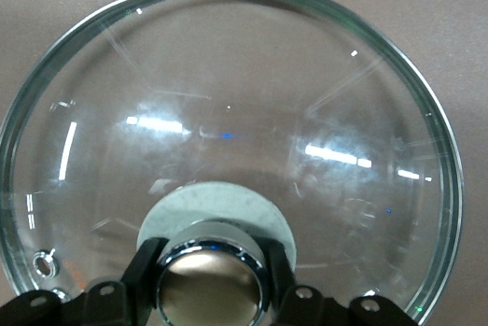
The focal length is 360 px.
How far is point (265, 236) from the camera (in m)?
0.171
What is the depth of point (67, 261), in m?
0.221
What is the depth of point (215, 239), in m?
0.145
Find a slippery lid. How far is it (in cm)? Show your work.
Pixel: (244, 81)
Endpoints: (2, 127), (458, 158)
Span in the image = sqrt((458 - 2)^2 + (158 - 127)^2) = 457 px
True span: about 24.8 cm
Depth = focal length * true span / span in the image = 360 * 24.8 / 457 = 19.5 cm
